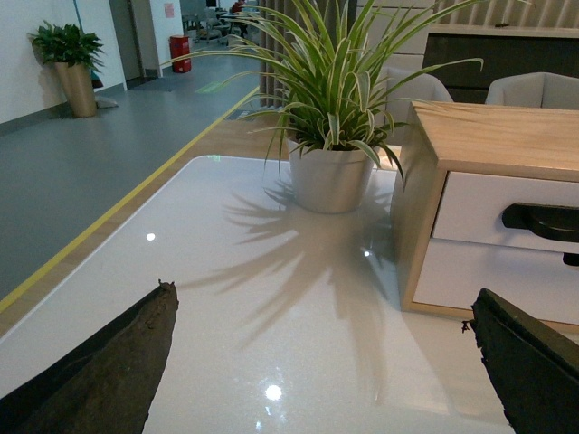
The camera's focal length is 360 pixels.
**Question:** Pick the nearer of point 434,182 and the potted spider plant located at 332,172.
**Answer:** Point 434,182

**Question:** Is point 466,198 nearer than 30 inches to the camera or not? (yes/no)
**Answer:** Yes

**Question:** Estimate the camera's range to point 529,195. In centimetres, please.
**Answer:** 35.5 centimetres

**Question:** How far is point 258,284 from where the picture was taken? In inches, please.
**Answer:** 20.3 inches

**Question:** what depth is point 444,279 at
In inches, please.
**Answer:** 16.8 inches

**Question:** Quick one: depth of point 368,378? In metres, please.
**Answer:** 0.389 metres

